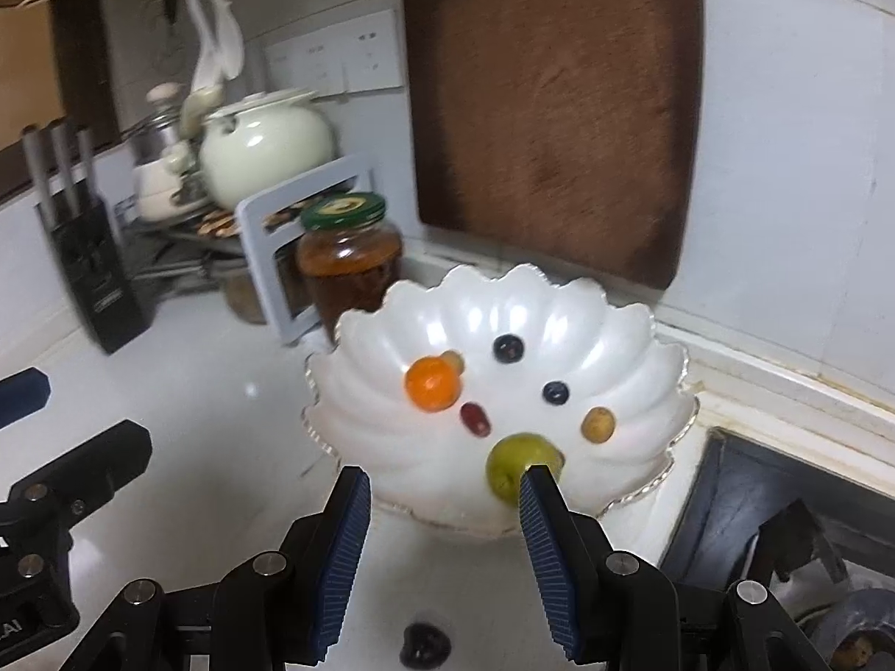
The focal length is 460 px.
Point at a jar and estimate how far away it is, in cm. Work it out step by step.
Pixel: (346, 252)
Opposite edges: (306, 280), (400, 238)
Size in the image = sqrt((400 - 306)**2 + (280 - 238)**2) = 103 px
True size ~ 9.5 cm
Distance from the camera = focal length * true size / size in the image = 460 * 9.5 / 103 = 42.4 cm
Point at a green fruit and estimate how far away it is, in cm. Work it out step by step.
Pixel: (521, 452)
Opposite edges: (489, 485), (551, 443)
Size in the image = sqrt((551 - 489)**2 + (485 - 443)**2) = 75 px
True size ~ 4.8 cm
Distance from the camera = focal length * true size / size in the image = 460 * 4.8 / 75 = 29.4 cm
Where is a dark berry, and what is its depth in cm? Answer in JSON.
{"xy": [509, 349], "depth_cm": 40.3}
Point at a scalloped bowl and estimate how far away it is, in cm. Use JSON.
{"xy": [423, 461], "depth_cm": 33.3}
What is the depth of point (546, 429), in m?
0.347
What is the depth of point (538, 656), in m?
0.214
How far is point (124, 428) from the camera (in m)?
0.115
